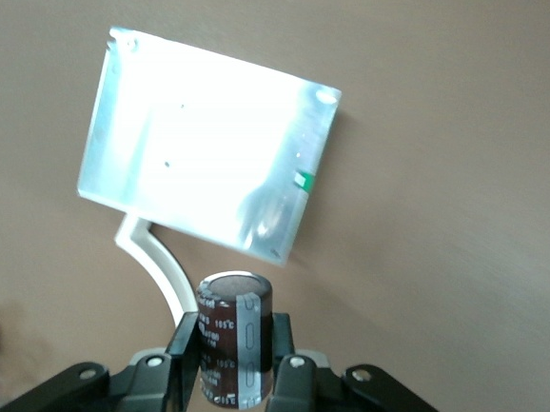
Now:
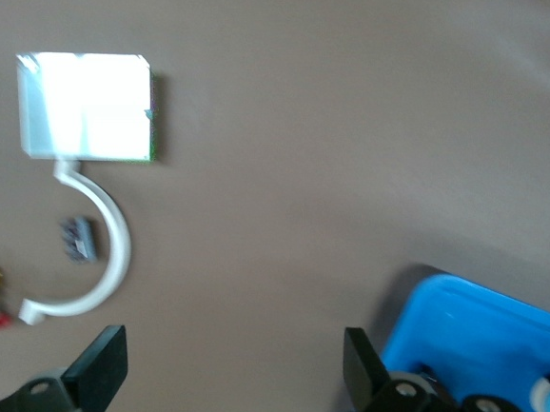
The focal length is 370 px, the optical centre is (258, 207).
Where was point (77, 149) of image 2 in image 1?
[164, 211]
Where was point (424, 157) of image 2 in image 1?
out of view
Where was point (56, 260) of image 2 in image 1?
[81, 345]
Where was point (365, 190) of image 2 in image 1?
out of view
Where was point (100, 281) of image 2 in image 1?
hidden
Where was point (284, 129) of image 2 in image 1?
[526, 268]
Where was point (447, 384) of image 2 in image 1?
out of view
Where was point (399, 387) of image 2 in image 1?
on the gripper
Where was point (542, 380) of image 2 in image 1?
out of view
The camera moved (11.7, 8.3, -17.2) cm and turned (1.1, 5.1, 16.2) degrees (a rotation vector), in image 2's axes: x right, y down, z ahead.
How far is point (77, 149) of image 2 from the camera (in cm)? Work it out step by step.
Match in image 1: (164, 211)
Lens distortion: small
With the camera's turn undone = (164, 211) rotated by (-1.1, -5.1, -16.2) degrees = (134, 250)
Parallax in y = 250 - 149 = 101 px
Pixels from centre = 250 - 207 = 43 px
Depth = (focal length · move down - pixels from centre · move ahead) / parallax = (370 · 8.3 - 43 · (-17.2)) / 101 = (3071 - (-739.6)) / 101 = 3810.6 / 101 = 37.7 cm
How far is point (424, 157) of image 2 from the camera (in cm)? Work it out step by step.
Match in image 1: out of view, so can't triangulate
Depth ≈ 40.4 cm
